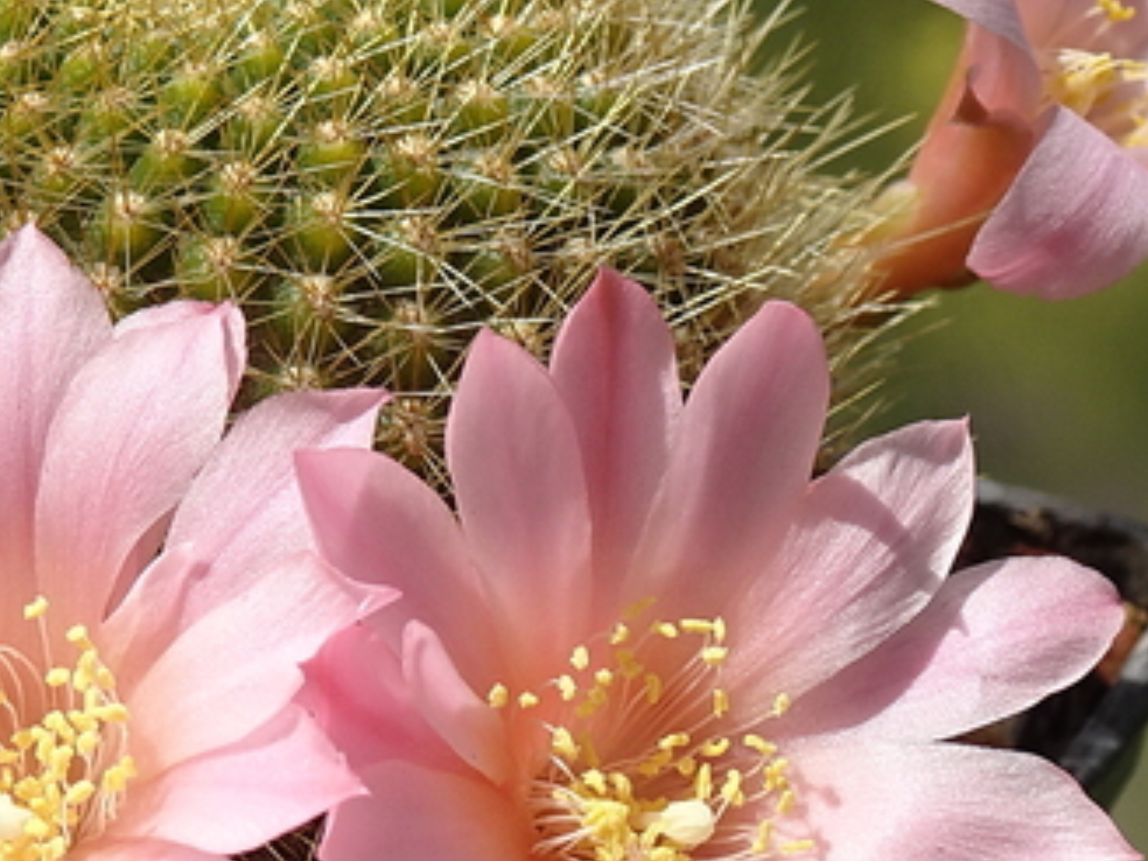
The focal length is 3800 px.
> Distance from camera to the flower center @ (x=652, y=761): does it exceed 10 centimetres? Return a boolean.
true
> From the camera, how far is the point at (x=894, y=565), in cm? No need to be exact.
16 centimetres
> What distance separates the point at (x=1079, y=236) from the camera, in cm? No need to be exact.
17 centimetres
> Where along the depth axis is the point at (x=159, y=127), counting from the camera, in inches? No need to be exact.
7 inches
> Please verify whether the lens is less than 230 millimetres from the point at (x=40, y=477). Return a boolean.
true
